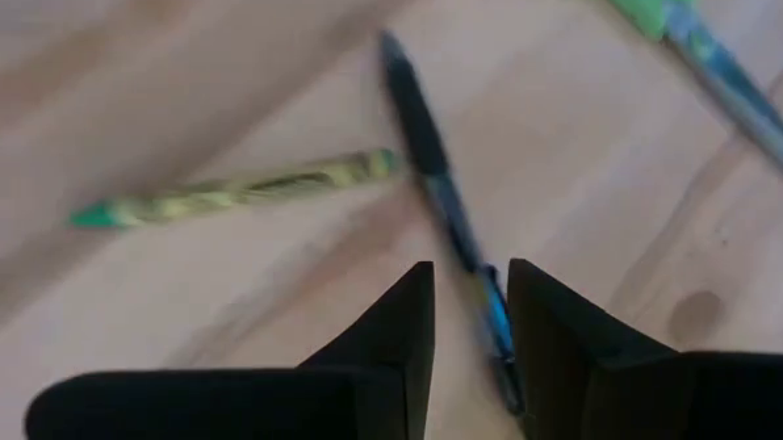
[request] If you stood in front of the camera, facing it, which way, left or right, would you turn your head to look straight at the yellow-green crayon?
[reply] right
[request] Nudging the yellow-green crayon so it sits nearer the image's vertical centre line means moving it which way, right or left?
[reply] right
